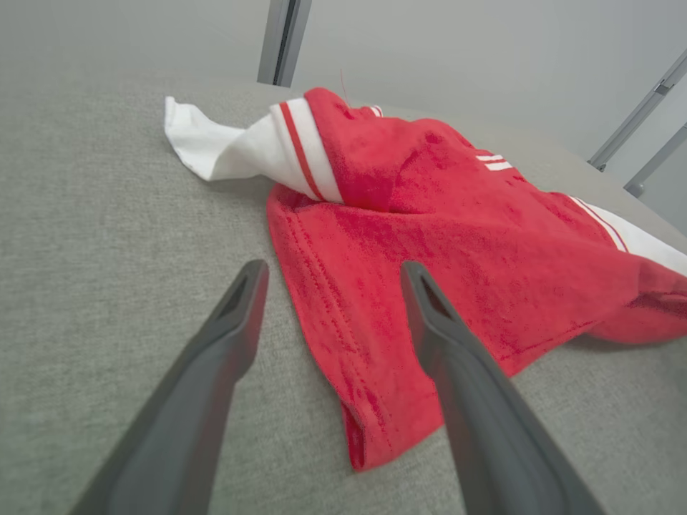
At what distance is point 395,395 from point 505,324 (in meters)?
0.069

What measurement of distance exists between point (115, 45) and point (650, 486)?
2.371 ft

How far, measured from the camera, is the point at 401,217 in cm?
17.3

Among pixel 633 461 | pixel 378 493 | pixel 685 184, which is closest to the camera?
pixel 378 493

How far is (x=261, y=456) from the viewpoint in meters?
0.113

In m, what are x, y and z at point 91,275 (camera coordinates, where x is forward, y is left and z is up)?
(0.133, 0.097, -0.007)

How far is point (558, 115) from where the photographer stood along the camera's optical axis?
963mm

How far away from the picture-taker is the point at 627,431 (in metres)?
0.174

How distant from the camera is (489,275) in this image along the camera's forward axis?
17.0 centimetres

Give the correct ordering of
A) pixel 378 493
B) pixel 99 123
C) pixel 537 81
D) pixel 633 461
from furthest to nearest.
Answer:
1. pixel 537 81
2. pixel 99 123
3. pixel 633 461
4. pixel 378 493

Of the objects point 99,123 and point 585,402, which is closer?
point 585,402

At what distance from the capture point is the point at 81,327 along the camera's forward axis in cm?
12.0

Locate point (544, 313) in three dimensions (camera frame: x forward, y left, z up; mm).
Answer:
(169, -98, -27)

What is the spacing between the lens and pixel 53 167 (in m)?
0.165

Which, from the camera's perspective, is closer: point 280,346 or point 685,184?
point 280,346

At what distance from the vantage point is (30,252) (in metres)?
0.131

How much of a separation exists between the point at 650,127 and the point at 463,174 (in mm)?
1427

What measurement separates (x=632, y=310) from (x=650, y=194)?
138.3 cm

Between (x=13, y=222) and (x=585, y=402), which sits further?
(x=585, y=402)

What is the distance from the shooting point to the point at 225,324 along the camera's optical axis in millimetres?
80

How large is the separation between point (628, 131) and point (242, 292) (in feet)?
5.068

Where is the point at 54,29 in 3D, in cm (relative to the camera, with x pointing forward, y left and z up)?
(45.5, 40.0, 31.6)

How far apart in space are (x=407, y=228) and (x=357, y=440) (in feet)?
0.316
